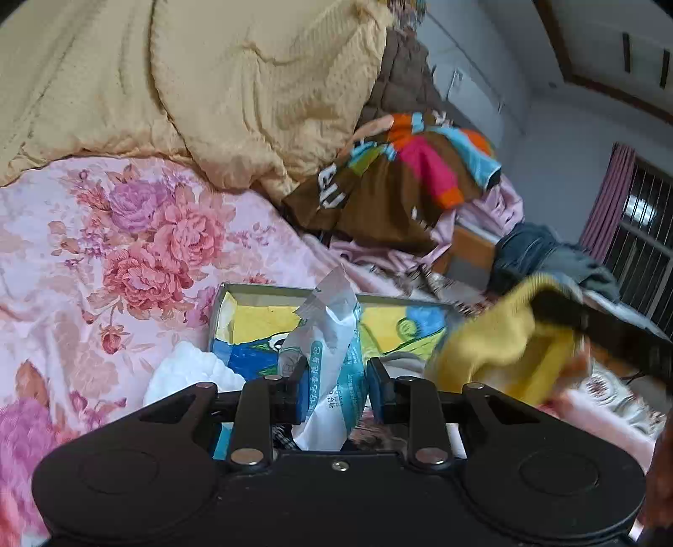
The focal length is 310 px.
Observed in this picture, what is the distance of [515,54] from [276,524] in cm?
300.3

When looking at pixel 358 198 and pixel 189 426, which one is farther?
pixel 358 198

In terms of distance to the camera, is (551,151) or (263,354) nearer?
(263,354)

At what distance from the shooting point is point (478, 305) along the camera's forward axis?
504 millimetres

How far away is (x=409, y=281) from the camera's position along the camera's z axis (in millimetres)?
590

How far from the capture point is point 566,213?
2.215 meters

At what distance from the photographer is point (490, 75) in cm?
170.6

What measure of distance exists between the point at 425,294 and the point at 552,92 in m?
3.002

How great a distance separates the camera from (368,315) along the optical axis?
17.53 inches

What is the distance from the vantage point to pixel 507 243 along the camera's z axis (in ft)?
1.668

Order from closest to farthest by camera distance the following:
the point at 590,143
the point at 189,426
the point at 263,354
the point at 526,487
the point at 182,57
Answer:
the point at 526,487 < the point at 189,426 < the point at 263,354 < the point at 182,57 < the point at 590,143

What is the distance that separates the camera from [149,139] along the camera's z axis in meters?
0.494

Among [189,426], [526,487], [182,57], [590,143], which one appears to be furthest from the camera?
[590,143]

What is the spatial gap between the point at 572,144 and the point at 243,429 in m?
3.238

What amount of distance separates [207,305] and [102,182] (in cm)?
31.4

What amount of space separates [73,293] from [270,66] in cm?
81.8

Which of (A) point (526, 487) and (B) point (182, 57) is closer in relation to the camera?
(A) point (526, 487)

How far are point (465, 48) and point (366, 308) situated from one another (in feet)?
6.586

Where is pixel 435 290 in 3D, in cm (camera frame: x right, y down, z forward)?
(16.8, -0.2, 54.1)

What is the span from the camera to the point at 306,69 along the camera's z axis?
718 mm

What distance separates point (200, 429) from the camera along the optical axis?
7.2 centimetres

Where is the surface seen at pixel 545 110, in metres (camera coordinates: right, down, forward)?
(1.969, -1.737, 2.176)

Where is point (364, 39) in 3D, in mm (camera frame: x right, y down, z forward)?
(61, -667, 638)
